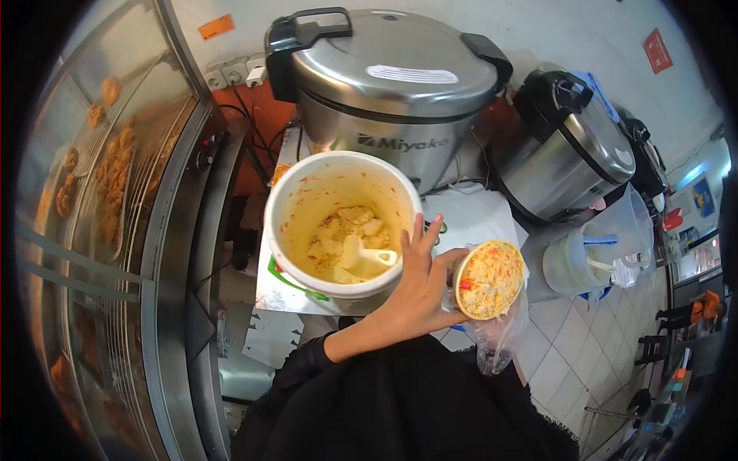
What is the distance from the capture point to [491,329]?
9.47 inches

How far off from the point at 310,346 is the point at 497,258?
27.0cm

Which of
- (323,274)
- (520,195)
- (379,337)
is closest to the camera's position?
(379,337)

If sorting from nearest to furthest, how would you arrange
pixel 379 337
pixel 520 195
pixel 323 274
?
pixel 379 337, pixel 323 274, pixel 520 195

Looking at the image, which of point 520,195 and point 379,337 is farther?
point 520,195

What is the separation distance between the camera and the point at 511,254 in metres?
0.233

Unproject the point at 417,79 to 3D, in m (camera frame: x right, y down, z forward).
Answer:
(0.052, -0.196, 0.256)

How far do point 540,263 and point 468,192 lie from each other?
0.988 feet

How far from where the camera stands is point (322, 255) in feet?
1.591

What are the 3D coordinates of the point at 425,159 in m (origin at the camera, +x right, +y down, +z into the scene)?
(0.100, -0.151, 0.472)

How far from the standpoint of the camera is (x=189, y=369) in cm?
38.4

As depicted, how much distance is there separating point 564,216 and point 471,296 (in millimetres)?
502

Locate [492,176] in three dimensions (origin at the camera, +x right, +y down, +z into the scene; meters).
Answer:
(0.336, -0.160, 0.624)

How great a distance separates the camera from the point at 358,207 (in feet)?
1.615

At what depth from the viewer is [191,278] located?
0.457 m

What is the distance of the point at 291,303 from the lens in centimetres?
49.0

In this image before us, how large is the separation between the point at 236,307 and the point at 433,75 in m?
1.295

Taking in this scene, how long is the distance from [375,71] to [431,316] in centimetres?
30.3

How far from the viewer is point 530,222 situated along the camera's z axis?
2.004 ft

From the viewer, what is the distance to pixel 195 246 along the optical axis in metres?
0.487

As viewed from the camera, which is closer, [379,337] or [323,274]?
[379,337]

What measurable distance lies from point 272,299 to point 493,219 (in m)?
0.595
